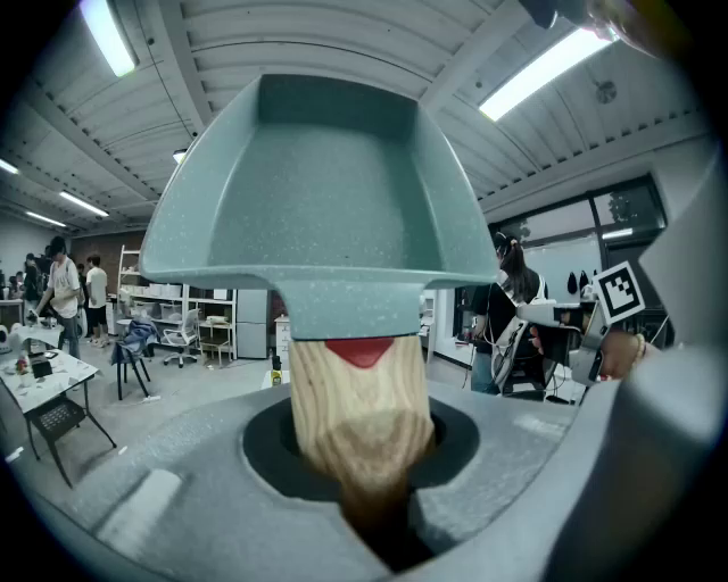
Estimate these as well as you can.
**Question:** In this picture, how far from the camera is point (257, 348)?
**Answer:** 2.7 m

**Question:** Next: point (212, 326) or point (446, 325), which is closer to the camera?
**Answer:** Point (212, 326)

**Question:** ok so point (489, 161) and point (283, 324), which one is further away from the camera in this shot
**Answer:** Point (283, 324)

